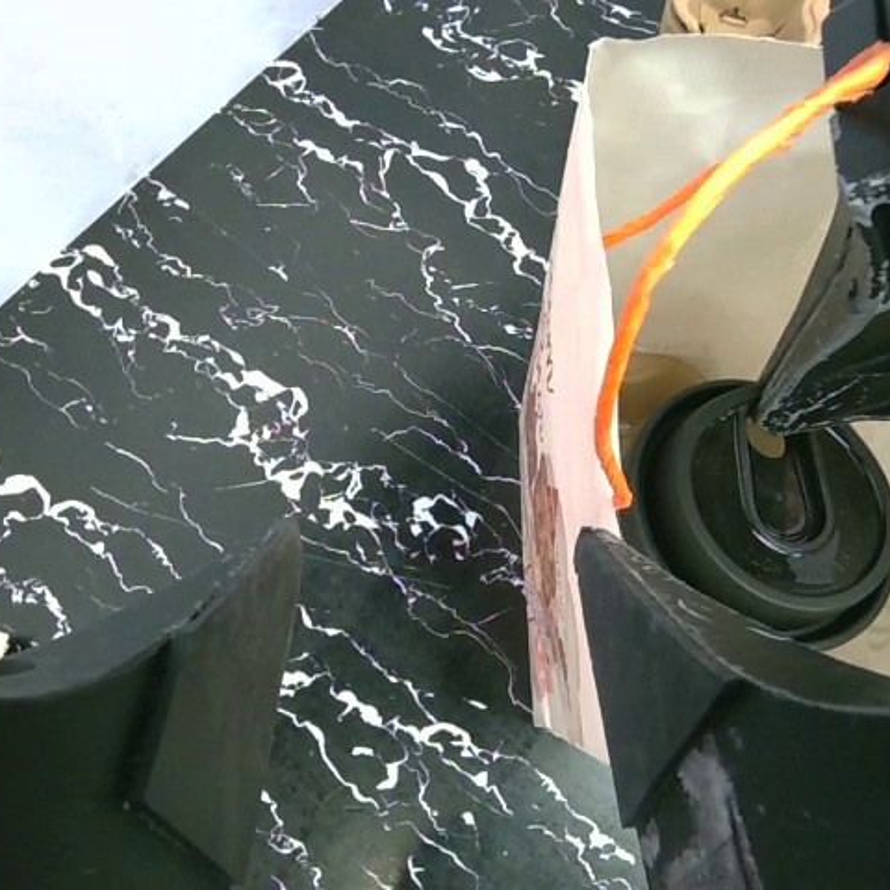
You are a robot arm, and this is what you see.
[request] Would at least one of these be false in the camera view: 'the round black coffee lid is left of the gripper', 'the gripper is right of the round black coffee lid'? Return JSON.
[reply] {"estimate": "yes"}
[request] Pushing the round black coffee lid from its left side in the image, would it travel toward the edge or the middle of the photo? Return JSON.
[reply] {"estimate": "the edge"}
